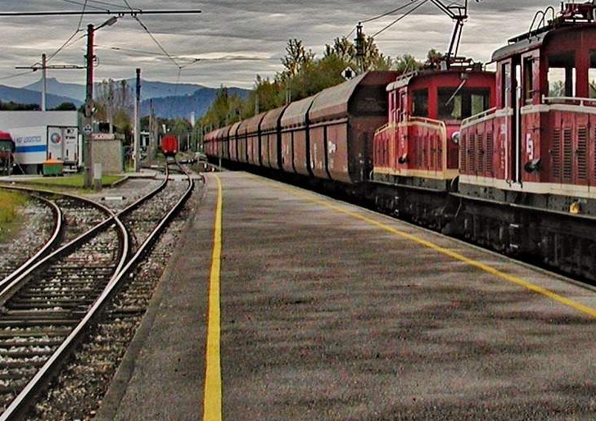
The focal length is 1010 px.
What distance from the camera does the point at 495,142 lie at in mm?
14724

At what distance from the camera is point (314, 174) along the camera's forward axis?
32517 millimetres

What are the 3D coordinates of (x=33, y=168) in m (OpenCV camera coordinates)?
(-17.70, -2.85, 68.98)

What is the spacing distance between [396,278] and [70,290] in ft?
15.0

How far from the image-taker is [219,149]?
73743mm

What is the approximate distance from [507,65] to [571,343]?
6237 mm

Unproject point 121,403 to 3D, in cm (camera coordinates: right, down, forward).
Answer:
(-121, 132, 710)

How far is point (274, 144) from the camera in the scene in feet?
141

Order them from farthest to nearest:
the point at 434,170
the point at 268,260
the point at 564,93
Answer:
the point at 434,170
the point at 268,260
the point at 564,93

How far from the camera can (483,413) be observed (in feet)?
21.1

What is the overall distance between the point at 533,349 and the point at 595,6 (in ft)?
19.9

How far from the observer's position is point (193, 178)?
5299 cm

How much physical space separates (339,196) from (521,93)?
63.1 ft

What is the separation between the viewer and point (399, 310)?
10.2m

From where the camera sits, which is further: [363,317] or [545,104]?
[545,104]

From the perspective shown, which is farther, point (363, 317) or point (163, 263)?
point (163, 263)

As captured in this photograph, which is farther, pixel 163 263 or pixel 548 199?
pixel 163 263

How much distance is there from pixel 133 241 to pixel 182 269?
6.97 m

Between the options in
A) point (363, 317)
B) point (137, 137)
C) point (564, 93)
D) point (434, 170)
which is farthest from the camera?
point (137, 137)

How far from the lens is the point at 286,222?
21.0m

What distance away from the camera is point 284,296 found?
37.2 feet

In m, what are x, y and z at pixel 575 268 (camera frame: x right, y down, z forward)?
(3.56, 0.74, 12.81)

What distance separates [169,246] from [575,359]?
1286cm
